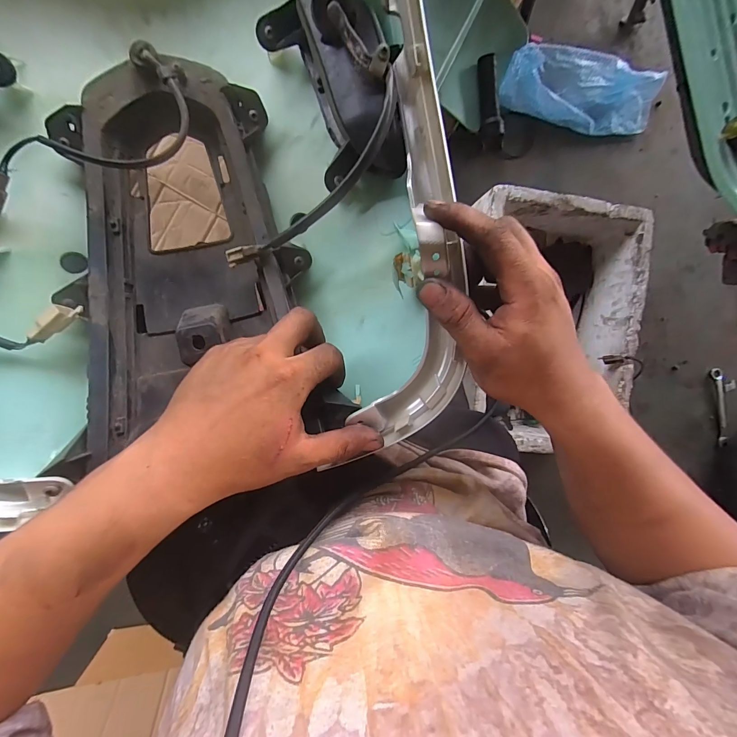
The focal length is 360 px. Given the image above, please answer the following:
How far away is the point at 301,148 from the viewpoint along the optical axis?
0.325 metres

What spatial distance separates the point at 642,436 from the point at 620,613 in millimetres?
121

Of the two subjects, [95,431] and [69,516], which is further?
[95,431]

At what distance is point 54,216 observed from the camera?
1.031ft

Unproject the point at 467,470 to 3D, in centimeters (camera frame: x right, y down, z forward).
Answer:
(9.3, 9.6, 34.2)

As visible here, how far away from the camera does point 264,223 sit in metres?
0.302

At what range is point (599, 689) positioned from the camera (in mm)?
155

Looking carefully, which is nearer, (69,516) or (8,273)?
(69,516)

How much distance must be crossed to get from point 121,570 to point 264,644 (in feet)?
0.303

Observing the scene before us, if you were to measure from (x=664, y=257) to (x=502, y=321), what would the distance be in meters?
0.859

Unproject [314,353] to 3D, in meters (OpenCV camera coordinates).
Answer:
(-0.035, -0.010, 0.237)

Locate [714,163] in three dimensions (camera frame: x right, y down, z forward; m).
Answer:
(0.416, -0.247, 0.437)

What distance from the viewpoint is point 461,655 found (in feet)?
0.601

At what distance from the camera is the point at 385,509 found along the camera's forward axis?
0.913 ft

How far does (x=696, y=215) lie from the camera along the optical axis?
30.18 inches

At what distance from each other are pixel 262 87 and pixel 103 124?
13.7 centimetres

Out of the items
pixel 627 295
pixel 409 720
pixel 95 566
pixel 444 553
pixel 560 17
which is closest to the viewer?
pixel 409 720

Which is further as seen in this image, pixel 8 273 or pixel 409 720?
pixel 8 273

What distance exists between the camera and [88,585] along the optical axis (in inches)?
7.81

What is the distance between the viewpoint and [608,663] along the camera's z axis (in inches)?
6.59

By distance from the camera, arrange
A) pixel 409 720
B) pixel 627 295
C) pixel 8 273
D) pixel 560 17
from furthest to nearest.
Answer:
1. pixel 560 17
2. pixel 627 295
3. pixel 8 273
4. pixel 409 720

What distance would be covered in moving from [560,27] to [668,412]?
0.865m

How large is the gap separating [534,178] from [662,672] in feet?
2.734
